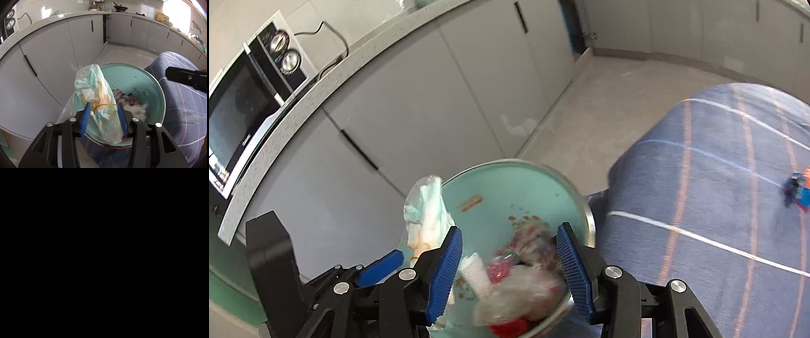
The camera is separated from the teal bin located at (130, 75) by 0.246 m.
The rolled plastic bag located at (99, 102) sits 0.131 m from the camera.
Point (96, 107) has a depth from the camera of 0.129 m.
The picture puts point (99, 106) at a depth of 0.128 m.
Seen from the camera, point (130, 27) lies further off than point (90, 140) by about 0.931 m.
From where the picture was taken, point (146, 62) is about 1.258 m away.
